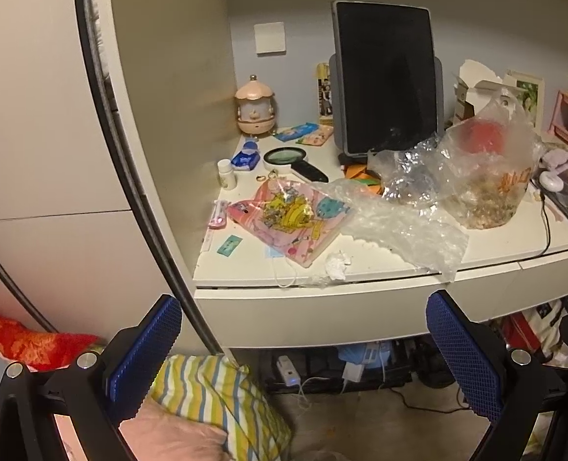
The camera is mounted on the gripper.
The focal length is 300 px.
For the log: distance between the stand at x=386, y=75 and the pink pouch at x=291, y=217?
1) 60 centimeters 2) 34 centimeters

2)

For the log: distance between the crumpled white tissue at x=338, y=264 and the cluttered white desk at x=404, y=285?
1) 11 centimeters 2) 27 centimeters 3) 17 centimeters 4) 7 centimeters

1)

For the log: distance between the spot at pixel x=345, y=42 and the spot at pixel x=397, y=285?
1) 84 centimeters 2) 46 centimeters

2)

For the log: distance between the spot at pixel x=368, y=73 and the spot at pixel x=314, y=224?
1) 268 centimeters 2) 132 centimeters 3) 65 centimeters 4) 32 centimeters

4)

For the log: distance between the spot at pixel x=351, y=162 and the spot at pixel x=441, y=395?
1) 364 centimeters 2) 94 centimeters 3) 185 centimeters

2)

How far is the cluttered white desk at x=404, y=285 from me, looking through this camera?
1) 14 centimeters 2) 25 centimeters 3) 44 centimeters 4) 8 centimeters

3)

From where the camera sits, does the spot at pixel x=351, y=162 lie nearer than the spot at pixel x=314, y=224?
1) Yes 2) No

2)

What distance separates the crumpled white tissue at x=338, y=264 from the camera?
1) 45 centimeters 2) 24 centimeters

1)

